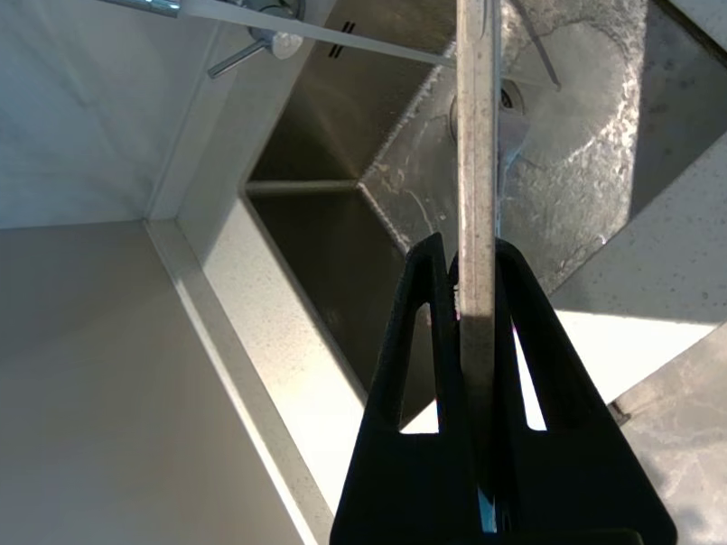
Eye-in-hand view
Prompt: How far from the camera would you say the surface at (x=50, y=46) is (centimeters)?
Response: 63.7

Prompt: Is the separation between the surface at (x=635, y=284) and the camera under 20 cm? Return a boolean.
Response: false

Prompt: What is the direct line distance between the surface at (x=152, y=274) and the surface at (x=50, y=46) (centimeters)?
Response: 39.7

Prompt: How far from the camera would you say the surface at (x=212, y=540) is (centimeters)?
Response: 74.4

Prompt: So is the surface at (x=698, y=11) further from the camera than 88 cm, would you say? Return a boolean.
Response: false

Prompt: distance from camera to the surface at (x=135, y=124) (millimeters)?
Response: 768

